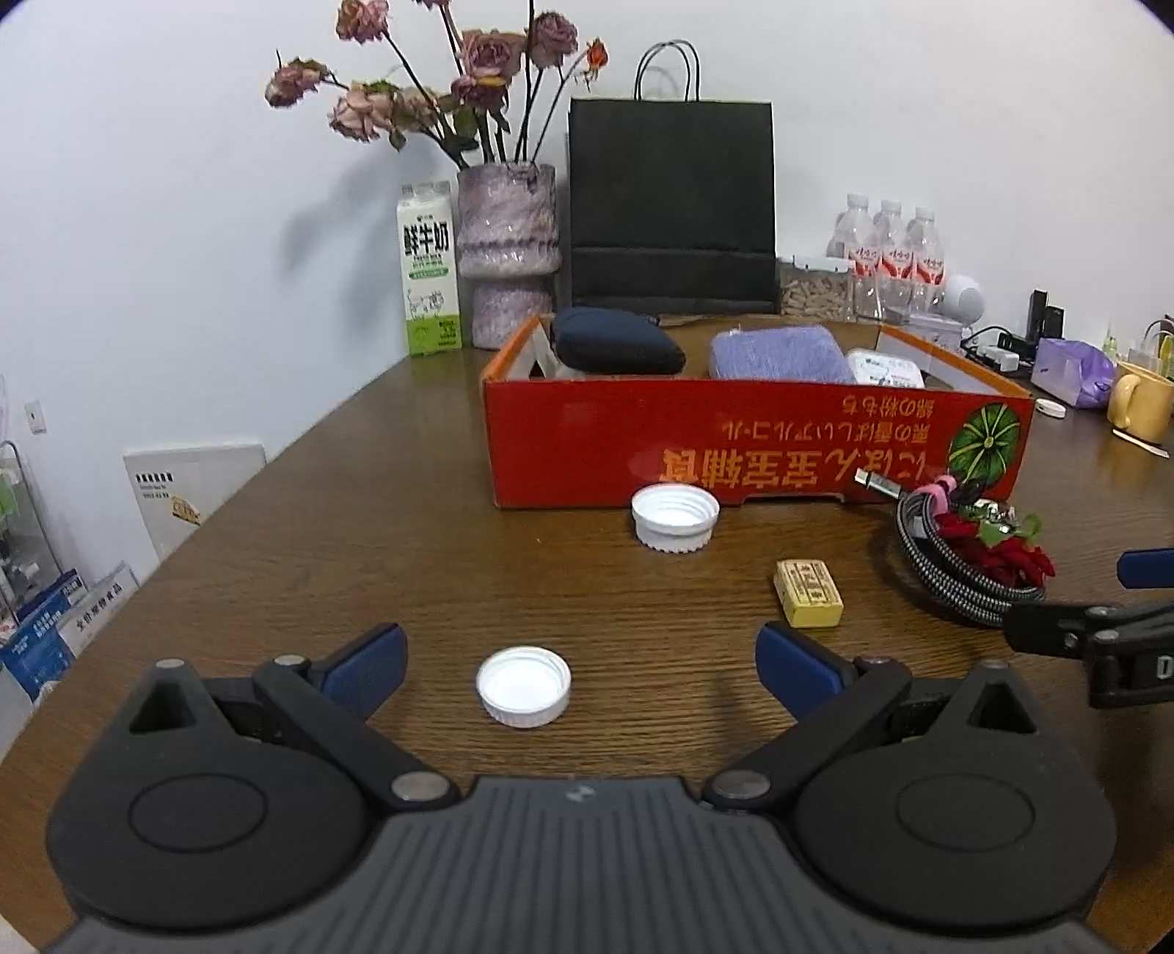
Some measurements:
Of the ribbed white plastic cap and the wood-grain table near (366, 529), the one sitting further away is the wood-grain table.
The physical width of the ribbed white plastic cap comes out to thirty-two millimetres.
